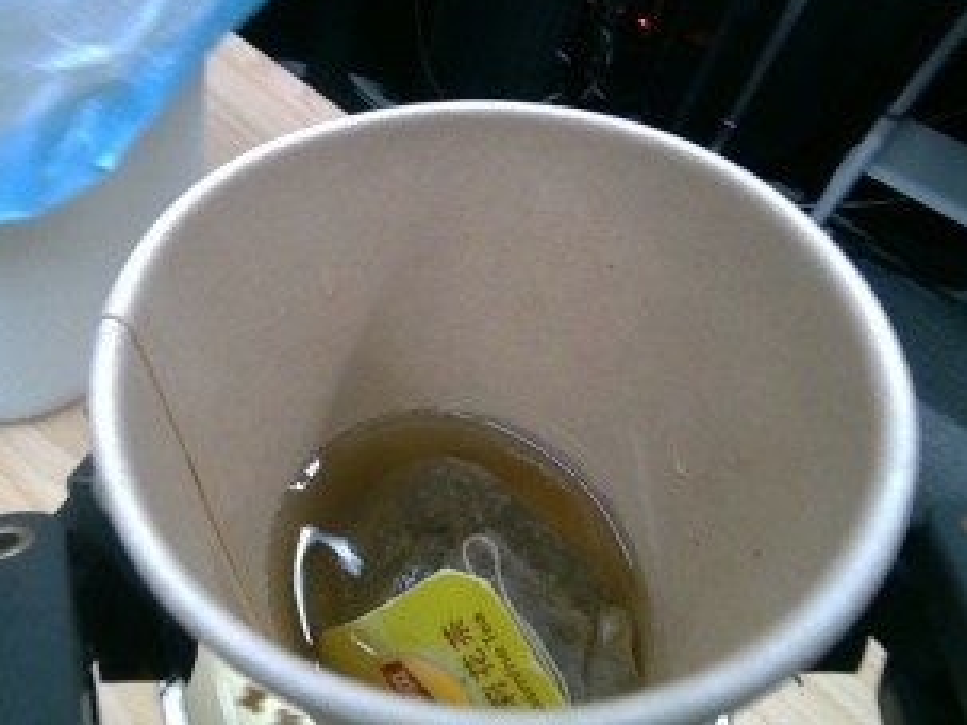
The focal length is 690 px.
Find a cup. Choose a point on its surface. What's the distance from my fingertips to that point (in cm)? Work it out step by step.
Where the fingertips would meet: pixel (448, 394), depth ≈ 11.2 cm
Cup: pixel (486, 327), depth ≈ 13.2 cm
Forward = object depth − fingertip depth = 13.2 − 11.2 = 2.0 cm
Right of the fingertips ≈ 0.9 cm
Down from the fingertips ≈ -1.1 cm
Distance = √(forward² + right² + down²) = √(2.0² + 0.9² + (-1.1)²) = 2.5 cm
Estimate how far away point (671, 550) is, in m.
0.109
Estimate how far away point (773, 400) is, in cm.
8.4
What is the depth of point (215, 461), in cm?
9.6
